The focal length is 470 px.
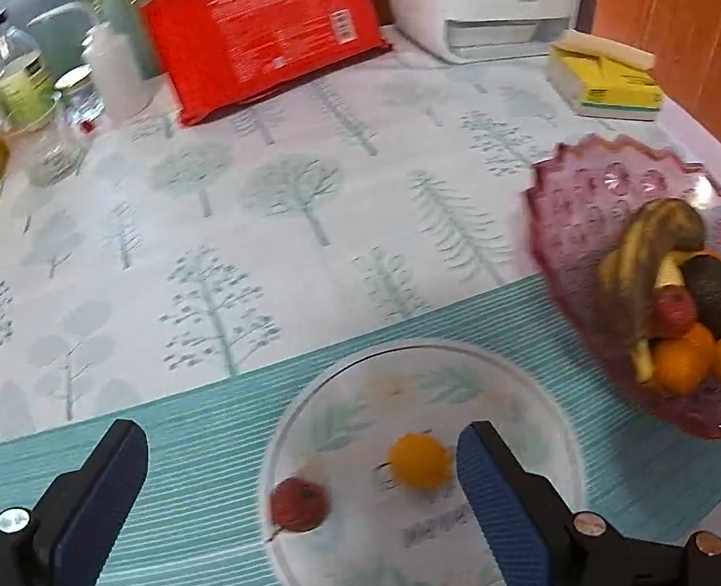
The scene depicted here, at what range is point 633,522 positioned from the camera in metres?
0.236

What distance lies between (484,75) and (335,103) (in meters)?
0.207

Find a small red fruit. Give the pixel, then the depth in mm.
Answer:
(300, 504), 228 mm

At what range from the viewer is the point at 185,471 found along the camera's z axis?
0.856 ft

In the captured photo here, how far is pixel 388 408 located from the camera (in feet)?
0.948

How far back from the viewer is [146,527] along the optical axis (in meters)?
0.237

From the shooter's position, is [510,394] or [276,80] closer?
[510,394]

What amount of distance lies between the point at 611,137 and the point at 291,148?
37.3cm

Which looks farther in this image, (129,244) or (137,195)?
(137,195)

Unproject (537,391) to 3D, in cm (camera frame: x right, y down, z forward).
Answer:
(12.2, 6.5, 29.5)

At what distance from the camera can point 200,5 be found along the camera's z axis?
1.319 ft

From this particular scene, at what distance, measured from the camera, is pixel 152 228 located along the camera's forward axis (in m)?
0.388

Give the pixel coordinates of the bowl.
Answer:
[579, 202]

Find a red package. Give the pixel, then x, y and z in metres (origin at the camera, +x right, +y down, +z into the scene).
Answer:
(262, 35), at (-0.101, -0.289, 0.454)

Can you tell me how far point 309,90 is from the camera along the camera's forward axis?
52.2 centimetres

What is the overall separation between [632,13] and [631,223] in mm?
2136

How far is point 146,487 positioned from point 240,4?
1.551 feet

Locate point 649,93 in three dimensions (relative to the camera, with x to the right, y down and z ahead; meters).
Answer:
(0.375, -0.249, 0.465)

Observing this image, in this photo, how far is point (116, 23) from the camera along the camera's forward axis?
1.723 ft

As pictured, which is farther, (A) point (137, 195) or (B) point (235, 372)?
(A) point (137, 195)
